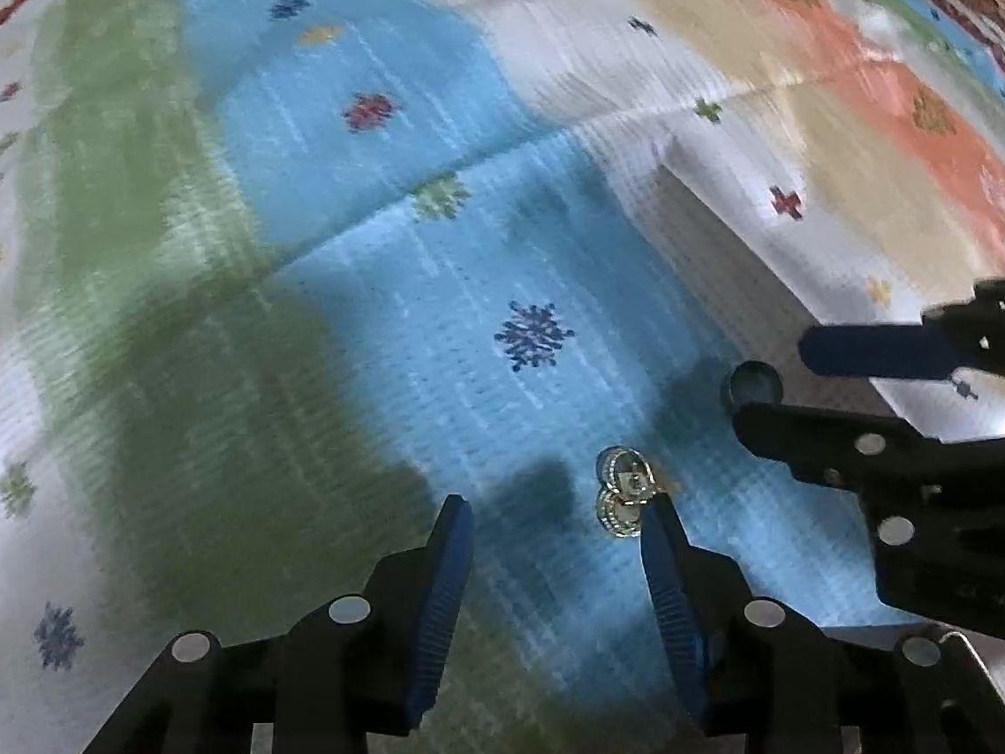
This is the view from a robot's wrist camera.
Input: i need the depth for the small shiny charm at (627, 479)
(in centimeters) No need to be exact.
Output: 16 cm
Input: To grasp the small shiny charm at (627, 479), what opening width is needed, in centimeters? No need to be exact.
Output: 2 cm
